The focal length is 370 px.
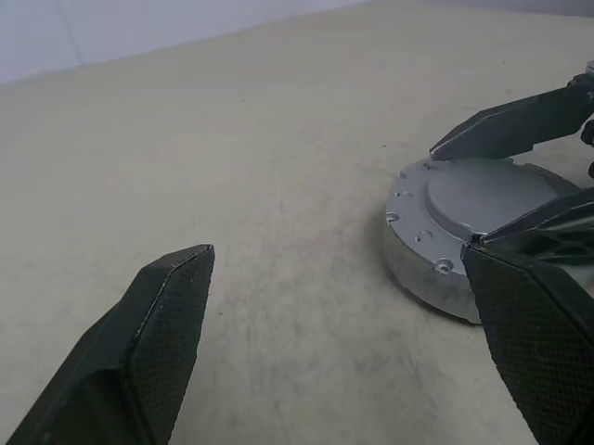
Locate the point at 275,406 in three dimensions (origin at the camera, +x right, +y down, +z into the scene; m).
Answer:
(-0.008, 0.067, 0.134)

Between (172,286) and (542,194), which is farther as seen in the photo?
(542,194)

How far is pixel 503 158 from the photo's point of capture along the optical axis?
0.19 metres

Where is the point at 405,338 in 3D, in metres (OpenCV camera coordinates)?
(0.045, 0.047, 0.151)

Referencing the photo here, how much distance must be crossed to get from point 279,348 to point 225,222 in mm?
91

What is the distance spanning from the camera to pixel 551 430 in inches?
2.60

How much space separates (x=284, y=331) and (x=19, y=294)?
0.14 meters

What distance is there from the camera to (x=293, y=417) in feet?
0.43

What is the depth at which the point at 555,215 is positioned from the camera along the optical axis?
0.12 metres

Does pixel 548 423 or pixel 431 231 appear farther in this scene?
pixel 431 231

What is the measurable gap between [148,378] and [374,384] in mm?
99

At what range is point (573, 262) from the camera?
127 millimetres

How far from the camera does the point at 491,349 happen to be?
8.6cm

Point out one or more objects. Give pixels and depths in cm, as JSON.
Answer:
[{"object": "motor housing", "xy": [432, 263], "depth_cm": 14.1}]

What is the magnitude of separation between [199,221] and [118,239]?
4.7cm

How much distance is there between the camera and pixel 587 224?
0.12 m

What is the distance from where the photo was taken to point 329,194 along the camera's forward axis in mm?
232
